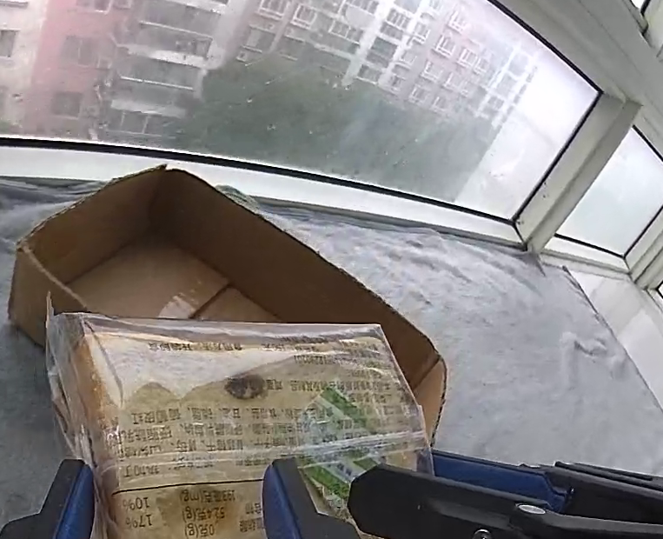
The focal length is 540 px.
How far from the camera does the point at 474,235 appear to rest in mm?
777

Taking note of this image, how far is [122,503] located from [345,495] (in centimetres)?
6.4

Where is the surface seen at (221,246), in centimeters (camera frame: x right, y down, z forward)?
(-8.5, -1.8, 40.7)

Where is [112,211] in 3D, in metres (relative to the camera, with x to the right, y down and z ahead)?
(-0.149, -0.043, 0.347)

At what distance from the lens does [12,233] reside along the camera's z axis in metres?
0.337

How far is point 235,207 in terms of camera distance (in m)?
0.396

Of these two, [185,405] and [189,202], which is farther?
[189,202]

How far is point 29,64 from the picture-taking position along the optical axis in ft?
1.165

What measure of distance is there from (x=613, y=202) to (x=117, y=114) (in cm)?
104.9

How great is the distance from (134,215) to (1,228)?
101 mm

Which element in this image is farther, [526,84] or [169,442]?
[526,84]

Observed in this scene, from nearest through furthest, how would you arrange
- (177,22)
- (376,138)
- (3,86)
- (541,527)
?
(541,527) < (3,86) < (177,22) < (376,138)

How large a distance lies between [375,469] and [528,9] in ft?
1.869

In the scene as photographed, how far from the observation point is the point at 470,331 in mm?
570

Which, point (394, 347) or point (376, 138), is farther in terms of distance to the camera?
point (376, 138)

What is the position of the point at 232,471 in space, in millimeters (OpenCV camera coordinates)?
(-23, 49, 122)

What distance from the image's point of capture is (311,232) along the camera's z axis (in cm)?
55.0

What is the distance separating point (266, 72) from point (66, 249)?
0.883 feet

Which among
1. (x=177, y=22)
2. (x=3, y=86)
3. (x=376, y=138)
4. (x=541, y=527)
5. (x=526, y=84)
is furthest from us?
(x=526, y=84)

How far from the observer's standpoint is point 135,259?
0.377m

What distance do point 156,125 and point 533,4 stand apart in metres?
0.426

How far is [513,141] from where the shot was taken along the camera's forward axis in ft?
2.444

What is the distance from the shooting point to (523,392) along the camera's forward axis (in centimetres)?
53.8
